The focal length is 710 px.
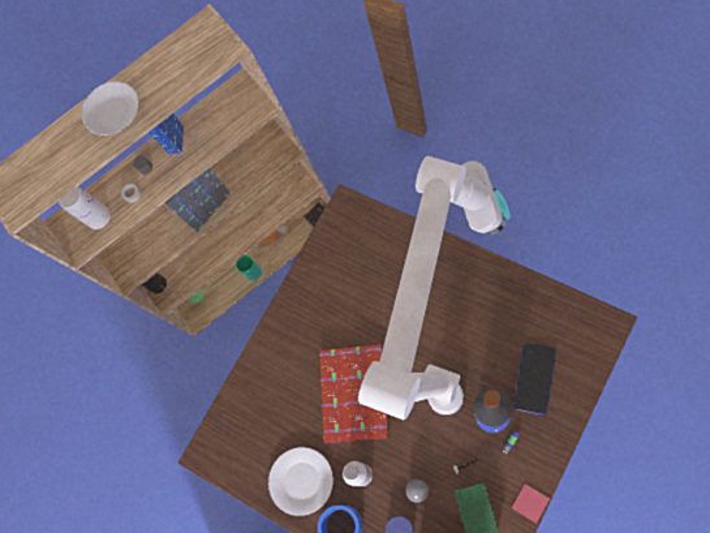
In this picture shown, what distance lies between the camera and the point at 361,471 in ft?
4.86

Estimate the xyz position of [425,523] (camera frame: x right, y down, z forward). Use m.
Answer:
(0.154, 0.563, 1.517)

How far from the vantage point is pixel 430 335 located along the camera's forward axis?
64.93 inches

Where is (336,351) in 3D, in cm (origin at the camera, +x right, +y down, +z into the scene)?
(-4.3, 20.1, 166.2)

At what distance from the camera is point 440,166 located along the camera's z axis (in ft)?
3.75

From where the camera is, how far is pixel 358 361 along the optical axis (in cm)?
164.4

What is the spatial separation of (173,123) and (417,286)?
1200 millimetres

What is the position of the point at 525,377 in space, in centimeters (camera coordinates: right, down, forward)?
(38.6, 25.0, 156.8)

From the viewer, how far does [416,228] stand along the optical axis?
3.581ft

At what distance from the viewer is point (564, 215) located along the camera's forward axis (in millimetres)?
2586

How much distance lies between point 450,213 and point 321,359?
1182 mm

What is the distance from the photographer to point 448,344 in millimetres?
1634

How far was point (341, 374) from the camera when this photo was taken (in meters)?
1.64

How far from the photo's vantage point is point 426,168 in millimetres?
1146

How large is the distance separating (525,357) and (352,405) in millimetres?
412

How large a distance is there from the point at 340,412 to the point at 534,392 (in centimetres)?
44.3
